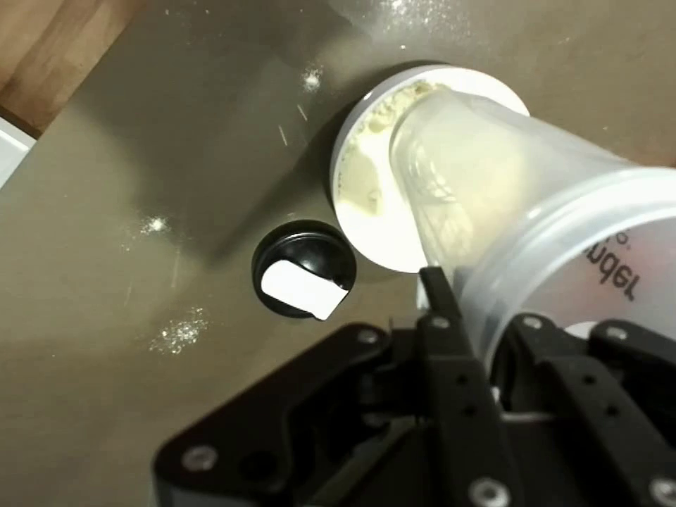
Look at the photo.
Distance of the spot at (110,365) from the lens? 493 millimetres.
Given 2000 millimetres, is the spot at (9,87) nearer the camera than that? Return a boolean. True
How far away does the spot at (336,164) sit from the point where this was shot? Approximately 365 millimetres.
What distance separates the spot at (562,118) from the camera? Maybe 459 millimetres.
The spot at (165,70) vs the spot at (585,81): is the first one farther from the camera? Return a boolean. False
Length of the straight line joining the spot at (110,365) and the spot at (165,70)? Approximately 277 millimetres.
